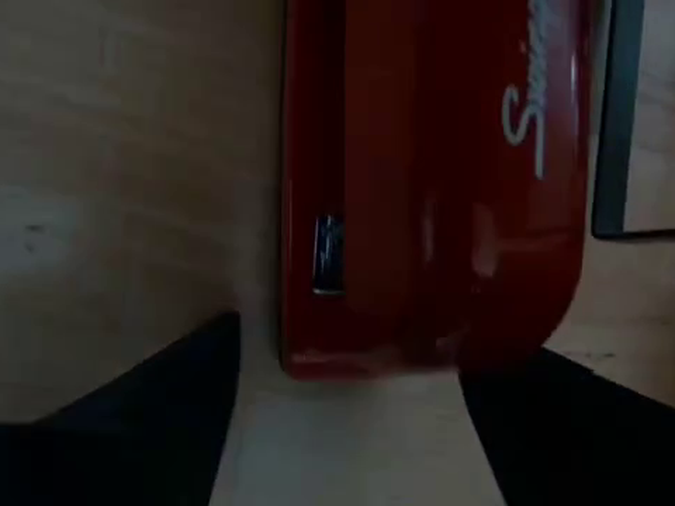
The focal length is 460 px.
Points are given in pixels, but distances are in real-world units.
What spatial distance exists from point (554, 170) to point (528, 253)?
0.043ft

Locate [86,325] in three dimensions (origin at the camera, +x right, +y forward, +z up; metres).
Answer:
(-0.052, 0.091, -0.015)

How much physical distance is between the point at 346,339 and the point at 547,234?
0.043 m

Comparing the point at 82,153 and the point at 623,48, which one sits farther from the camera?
the point at 623,48

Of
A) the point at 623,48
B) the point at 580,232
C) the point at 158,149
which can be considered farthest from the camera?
the point at 623,48

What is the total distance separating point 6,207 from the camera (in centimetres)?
8.5

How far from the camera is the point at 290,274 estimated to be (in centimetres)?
9.8

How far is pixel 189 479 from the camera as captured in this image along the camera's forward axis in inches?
2.84

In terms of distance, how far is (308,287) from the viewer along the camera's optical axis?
9.7cm

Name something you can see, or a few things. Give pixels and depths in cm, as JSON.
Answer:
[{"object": "glossy red stapler", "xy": [435, 184], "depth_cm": 7.0}]

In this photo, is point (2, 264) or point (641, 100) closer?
point (2, 264)

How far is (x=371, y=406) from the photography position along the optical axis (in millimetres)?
115

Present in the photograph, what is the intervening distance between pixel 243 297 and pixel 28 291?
0.044m

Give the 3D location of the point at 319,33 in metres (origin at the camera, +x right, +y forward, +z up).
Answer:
(-0.004, 0.098, 0.048)

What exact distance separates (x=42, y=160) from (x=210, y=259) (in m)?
0.039

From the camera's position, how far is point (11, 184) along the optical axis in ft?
0.280

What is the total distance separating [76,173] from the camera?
90 millimetres

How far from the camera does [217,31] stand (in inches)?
3.90
